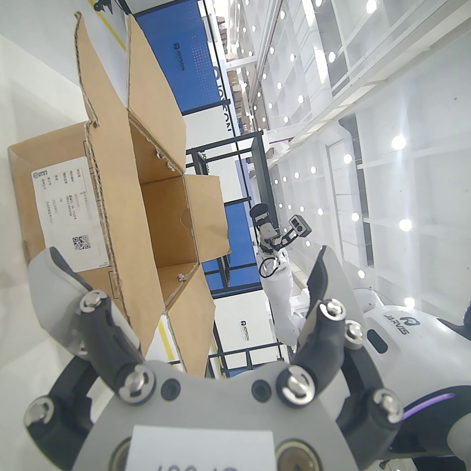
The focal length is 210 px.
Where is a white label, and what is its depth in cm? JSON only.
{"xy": [65, 209], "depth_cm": 24.3}
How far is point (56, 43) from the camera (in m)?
1.272
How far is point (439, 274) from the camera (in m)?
3.681
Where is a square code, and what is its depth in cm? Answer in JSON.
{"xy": [81, 242], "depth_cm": 24.4}
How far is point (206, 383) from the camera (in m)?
0.060
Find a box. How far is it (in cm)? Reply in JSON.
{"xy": [123, 213], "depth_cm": 14.1}
